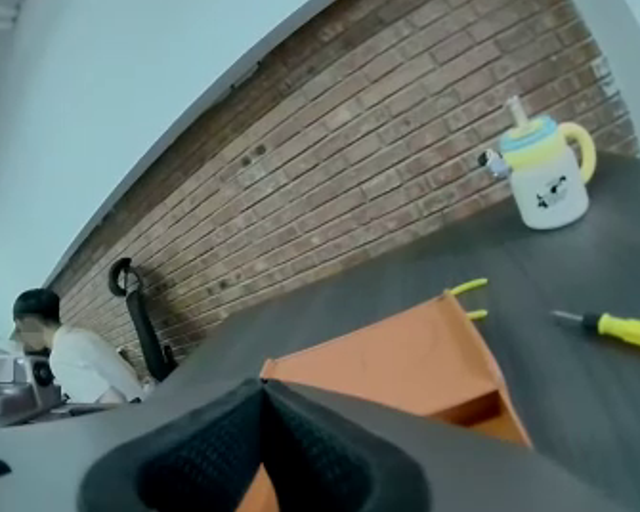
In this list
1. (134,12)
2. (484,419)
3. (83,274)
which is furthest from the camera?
(83,274)

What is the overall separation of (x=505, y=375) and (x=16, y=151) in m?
2.21

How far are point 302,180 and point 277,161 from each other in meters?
0.10

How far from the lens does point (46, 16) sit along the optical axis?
2.276ft

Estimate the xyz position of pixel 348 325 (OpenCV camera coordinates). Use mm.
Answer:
(53, 126, 522)

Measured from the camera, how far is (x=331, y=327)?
54.7cm

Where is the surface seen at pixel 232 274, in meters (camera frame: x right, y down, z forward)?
(-0.344, 0.074, 1.098)

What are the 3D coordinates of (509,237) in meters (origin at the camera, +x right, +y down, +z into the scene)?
(0.336, -0.029, 0.483)

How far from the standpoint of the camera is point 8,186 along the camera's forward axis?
46.27 inches

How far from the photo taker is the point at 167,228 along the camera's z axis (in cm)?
110.6

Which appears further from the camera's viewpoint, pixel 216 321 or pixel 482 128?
pixel 216 321

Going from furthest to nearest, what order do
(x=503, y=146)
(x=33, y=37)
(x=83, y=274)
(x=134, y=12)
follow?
1. (x=83, y=274)
2. (x=33, y=37)
3. (x=134, y=12)
4. (x=503, y=146)

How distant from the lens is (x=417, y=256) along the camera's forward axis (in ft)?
2.07

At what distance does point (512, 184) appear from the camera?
445mm

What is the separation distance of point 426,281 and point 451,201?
403 mm

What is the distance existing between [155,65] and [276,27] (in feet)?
1.40

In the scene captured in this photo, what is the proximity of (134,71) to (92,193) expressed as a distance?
1.898 feet

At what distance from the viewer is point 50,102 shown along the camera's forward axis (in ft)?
2.84

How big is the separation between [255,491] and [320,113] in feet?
2.86

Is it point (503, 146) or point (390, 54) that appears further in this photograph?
point (390, 54)

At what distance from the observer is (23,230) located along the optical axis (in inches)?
49.92

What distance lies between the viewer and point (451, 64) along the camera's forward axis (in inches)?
26.65

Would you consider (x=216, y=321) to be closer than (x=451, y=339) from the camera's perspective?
No
